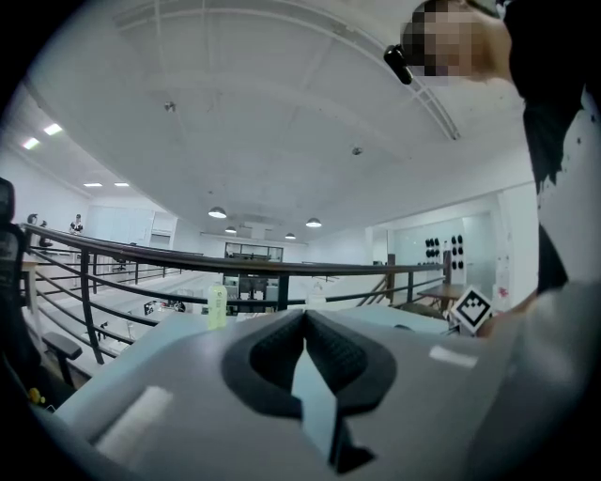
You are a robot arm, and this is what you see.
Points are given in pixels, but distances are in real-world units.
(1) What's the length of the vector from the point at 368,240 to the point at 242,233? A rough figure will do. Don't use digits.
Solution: Five hundred ninety-four centimetres
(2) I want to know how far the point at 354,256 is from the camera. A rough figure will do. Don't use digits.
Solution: Four hundred ninety-eight centimetres
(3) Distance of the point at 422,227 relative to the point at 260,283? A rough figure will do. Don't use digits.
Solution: Eight hundred sixty centimetres
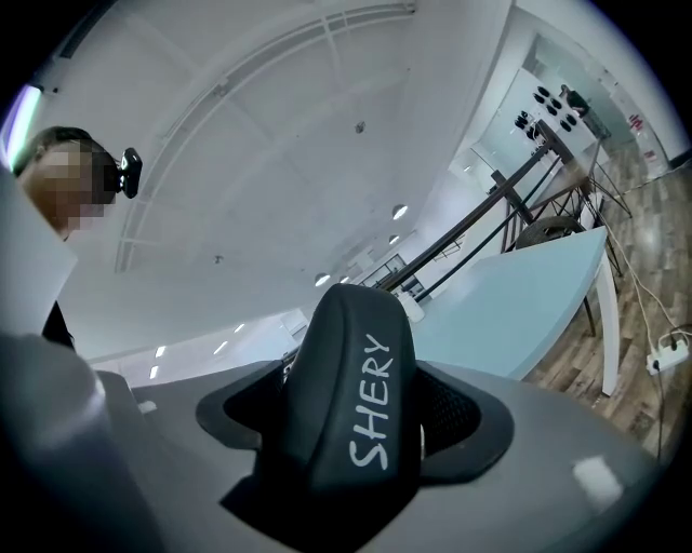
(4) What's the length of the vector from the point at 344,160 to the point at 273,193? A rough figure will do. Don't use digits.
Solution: One hundred seventy-eight centimetres
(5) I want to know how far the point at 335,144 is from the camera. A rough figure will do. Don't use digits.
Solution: Two hundred seventy-four centimetres
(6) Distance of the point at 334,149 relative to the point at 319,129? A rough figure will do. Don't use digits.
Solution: Sixty-two centimetres
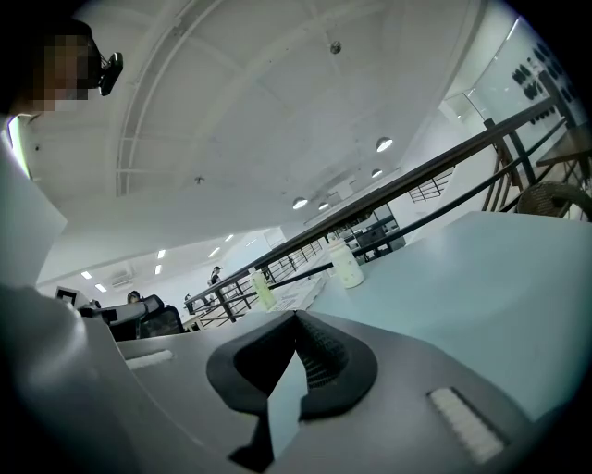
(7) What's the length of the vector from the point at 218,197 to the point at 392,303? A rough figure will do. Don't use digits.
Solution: Four hundred thirty centimetres
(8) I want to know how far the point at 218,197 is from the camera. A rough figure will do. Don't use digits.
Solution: Three hundred fifty-eight centimetres
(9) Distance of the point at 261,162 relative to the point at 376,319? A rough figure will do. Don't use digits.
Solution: Four hundred twenty-six centimetres
